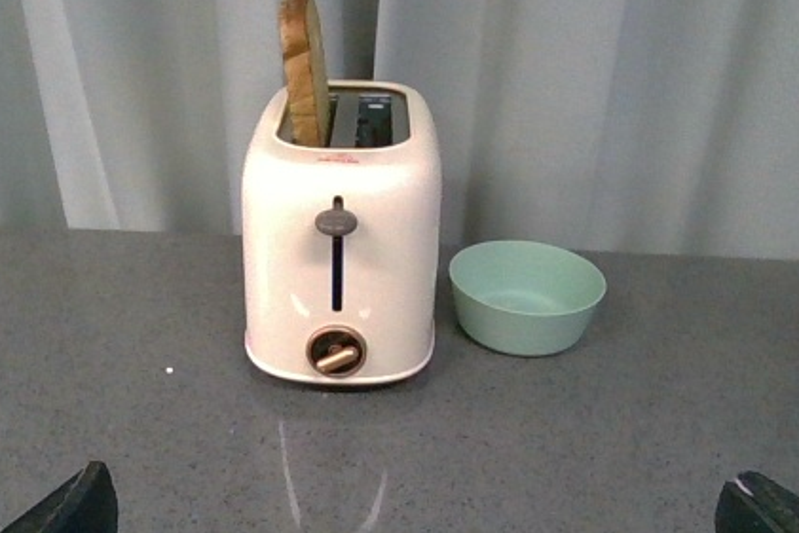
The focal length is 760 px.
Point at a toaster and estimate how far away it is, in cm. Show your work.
Location: (340, 219)
Opposite edges: (243, 233), (437, 233)
Size in the image = 437 - 243 = 194 px
True size: about 12.2 cm
Distance from the camera = focal length * true size / size in the image = 760 * 12.2 / 194 = 47.8 cm
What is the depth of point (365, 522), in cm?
42.8
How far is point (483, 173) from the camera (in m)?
0.719
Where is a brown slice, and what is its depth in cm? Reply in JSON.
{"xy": [298, 16], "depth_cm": 48.6}
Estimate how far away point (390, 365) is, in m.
0.508
